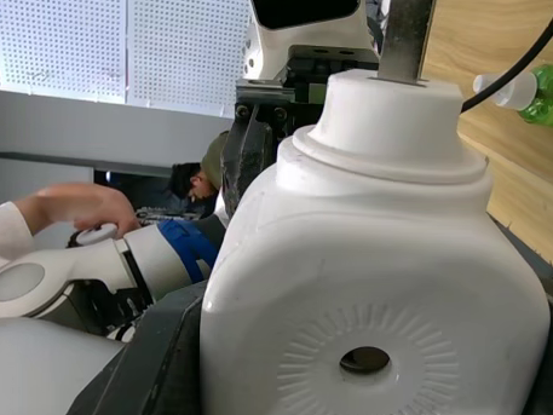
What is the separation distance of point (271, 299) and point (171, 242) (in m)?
0.268

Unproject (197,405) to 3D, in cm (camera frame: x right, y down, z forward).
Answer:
(-1.3, 3.3, 7.7)

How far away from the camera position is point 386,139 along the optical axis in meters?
0.069

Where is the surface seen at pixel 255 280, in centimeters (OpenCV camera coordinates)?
(-0.3, 1.1, 6.8)

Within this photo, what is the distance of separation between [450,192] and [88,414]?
5.8 centimetres

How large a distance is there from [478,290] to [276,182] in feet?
0.123

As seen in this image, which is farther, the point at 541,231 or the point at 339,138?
the point at 541,231

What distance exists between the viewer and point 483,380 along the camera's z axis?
0.073 meters

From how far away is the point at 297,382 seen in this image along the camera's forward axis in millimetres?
77

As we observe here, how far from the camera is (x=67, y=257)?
322 millimetres

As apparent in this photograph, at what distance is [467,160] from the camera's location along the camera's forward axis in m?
0.073

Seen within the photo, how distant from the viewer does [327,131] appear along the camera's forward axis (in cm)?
7.5

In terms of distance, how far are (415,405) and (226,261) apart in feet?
0.134

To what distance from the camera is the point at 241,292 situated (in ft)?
0.226

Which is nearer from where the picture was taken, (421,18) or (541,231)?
(421,18)

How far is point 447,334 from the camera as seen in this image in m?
0.071

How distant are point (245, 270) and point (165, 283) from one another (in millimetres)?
264

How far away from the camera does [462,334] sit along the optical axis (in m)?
0.070

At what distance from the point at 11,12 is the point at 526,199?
1.437 metres

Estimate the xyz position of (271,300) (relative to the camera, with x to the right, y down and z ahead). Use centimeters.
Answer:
(-0.1, 1.4, 6.9)

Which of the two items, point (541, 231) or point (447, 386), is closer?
point (447, 386)
